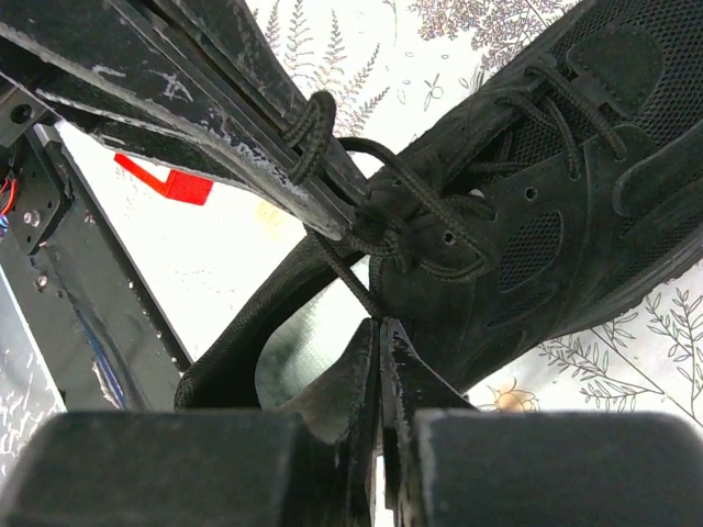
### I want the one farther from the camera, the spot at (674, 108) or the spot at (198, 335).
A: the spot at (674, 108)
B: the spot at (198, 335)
B

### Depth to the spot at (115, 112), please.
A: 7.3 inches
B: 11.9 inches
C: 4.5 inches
C

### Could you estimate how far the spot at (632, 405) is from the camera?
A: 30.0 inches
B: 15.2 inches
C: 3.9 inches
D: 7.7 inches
D

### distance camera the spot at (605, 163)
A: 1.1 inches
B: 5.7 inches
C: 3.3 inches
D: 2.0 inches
B

